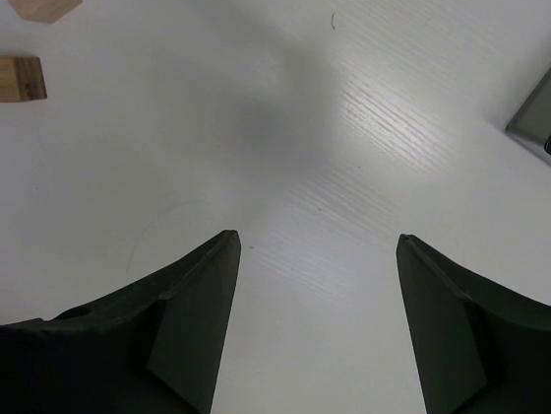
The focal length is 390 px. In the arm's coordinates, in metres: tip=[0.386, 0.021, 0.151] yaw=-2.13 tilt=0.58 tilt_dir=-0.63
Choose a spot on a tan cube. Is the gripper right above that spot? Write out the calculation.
Tan cube: pixel (23, 84)
Going straight down, the gripper lands at: (306, 157)
Offset right in the image ~ -0.193 m
Offset up in the image ~ 0.058 m
Image right, in the arm's axes = (cos(yaw), sin(yaw)) = (cos(-2.13), sin(-2.13)) = (-0.531, -0.848)
Image up, in the arm's axes = (-sin(yaw), cos(yaw)) = (0.848, -0.531)
Move = offset right * image right + offset up * image up = -0.193 * (-0.531, -0.848) + 0.058 * (0.848, -0.531) = (0.152, 0.133) m
Target = tip + move = (0.386, 0.021) + (0.152, 0.133) = (0.538, 0.154) m
Length of the move = sqrt(0.152**2 + 0.133**2) = 0.202 m
Lined up (within 0.02 m)? 0.202 >= 0.02, so no
